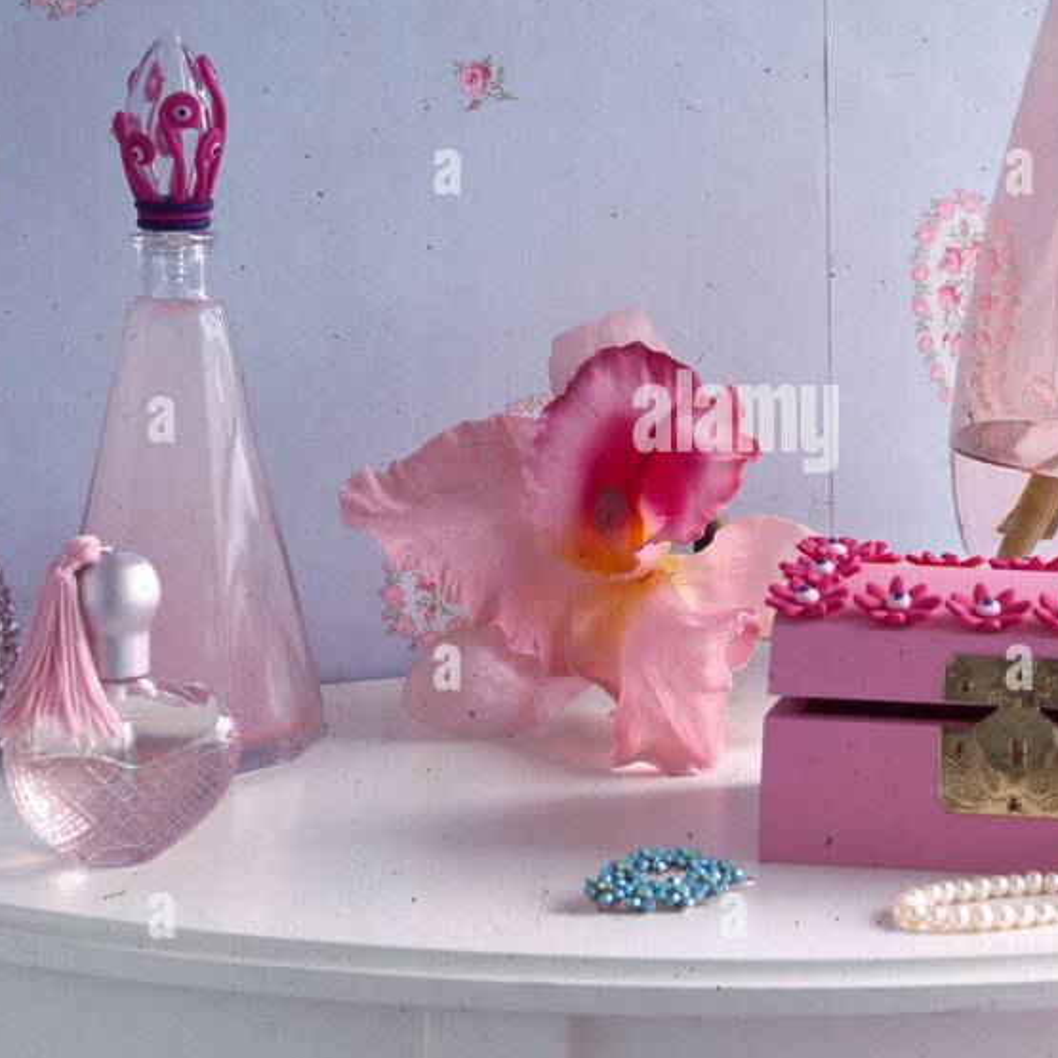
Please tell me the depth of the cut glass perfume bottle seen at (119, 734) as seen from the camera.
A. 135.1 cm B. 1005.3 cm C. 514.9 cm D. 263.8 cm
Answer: A
